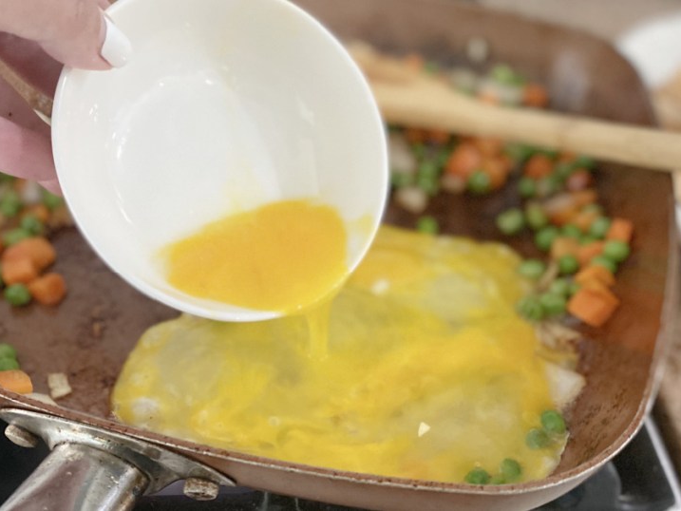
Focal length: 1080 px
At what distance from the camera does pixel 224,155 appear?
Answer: around 32.6 cm
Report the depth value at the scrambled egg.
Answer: around 33.3 cm
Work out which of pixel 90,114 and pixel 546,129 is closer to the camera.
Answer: pixel 90,114
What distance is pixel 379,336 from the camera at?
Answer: around 34.5 cm
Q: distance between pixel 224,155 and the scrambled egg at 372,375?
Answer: around 8.1 cm
